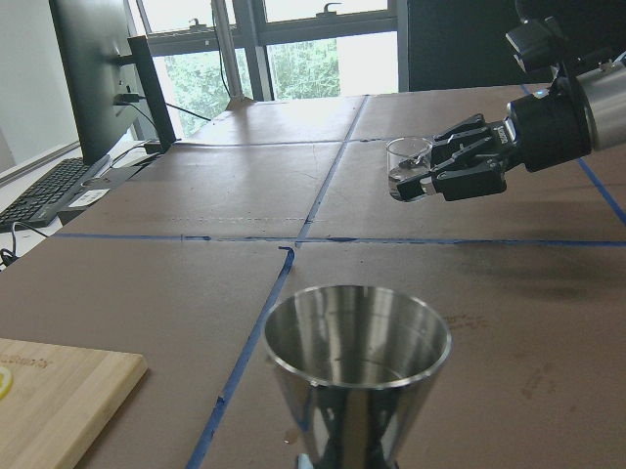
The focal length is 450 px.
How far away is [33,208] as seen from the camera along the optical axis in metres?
1.035

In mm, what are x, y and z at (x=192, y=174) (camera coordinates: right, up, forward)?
(-231, 120, 866)

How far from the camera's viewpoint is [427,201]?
0.655 metres

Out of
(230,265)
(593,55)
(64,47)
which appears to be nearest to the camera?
(593,55)

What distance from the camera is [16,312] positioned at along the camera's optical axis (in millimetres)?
528

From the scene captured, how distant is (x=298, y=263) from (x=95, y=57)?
67.1 centimetres

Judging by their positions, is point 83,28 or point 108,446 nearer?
point 108,446

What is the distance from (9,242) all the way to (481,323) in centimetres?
93.1

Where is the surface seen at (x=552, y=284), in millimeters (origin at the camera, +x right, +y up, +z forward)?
(242, -49, 462)

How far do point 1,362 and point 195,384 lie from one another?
7.54 inches

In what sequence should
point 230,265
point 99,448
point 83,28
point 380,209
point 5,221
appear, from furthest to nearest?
point 5,221
point 83,28
point 380,209
point 230,265
point 99,448

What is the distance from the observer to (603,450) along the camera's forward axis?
30.4cm

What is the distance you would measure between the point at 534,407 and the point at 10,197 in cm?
127.6

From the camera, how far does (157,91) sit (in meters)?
1.071

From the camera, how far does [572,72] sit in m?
0.387

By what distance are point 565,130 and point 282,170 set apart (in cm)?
51.5

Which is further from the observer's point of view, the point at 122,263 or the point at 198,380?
the point at 122,263

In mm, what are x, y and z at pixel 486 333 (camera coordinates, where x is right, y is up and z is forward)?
(157, -88, 412)

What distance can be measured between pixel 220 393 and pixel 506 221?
41.0 centimetres

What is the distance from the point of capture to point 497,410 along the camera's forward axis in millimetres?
341

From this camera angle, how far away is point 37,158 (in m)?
1.414

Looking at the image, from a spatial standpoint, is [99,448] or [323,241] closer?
[99,448]

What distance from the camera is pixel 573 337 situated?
0.397m
